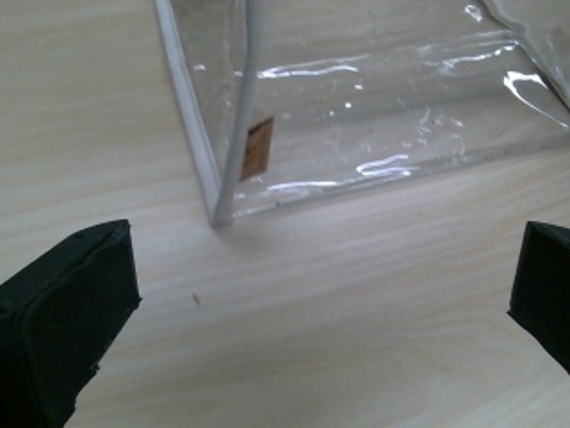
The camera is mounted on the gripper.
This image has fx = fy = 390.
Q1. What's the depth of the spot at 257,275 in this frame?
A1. Around 18.5 cm.

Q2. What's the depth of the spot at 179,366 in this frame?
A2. Around 16.4 cm.

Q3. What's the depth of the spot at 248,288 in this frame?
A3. Around 18.2 cm.

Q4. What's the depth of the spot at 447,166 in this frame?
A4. Around 22.4 cm.

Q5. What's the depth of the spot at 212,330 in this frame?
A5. Around 17.2 cm.

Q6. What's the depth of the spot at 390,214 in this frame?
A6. Around 20.6 cm.

